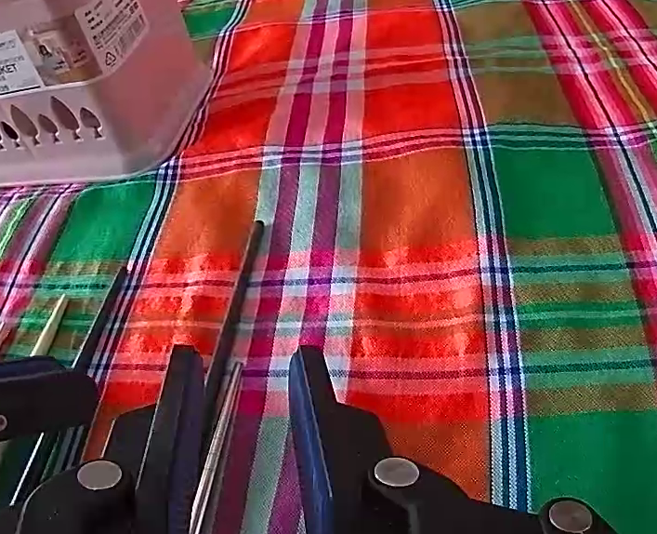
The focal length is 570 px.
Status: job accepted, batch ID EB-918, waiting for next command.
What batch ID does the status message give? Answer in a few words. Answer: Batch ID EB-918
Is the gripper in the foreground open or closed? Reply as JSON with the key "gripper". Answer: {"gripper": "open"}
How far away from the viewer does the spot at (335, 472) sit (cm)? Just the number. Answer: 8.5
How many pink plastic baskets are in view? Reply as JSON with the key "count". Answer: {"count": 1}
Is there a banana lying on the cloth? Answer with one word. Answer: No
